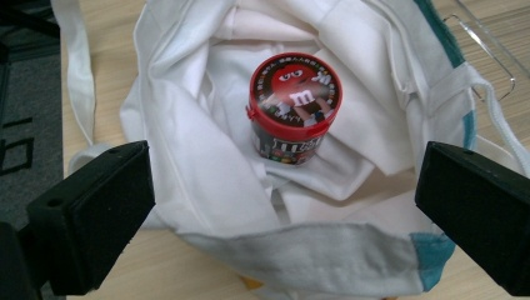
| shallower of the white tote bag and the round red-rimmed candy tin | the white tote bag |
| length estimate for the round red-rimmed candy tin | 3.2 inches |
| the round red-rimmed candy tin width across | 2.3 inches |
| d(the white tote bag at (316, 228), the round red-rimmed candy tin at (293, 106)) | 3.3 inches |
